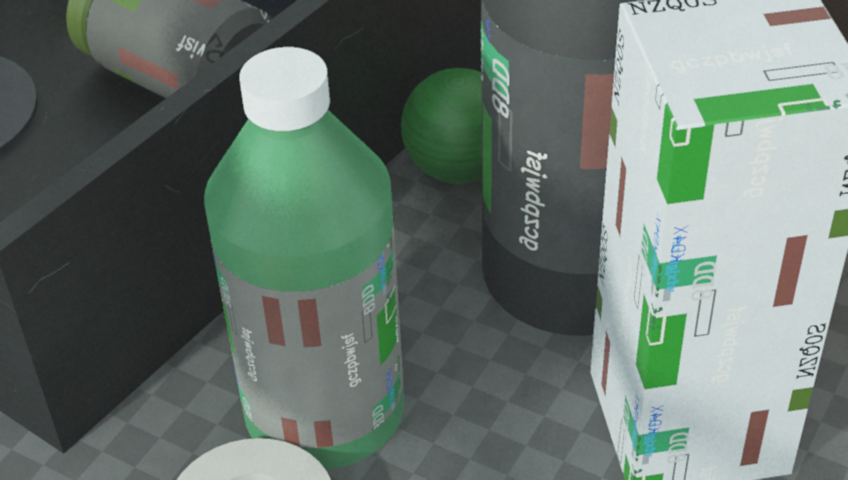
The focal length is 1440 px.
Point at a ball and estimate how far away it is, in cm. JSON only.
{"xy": [446, 125], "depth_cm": 68.3}
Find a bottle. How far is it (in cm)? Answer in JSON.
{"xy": [307, 267], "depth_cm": 51.5}
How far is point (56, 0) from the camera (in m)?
0.84
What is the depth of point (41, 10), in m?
0.83
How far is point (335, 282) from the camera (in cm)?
52.4
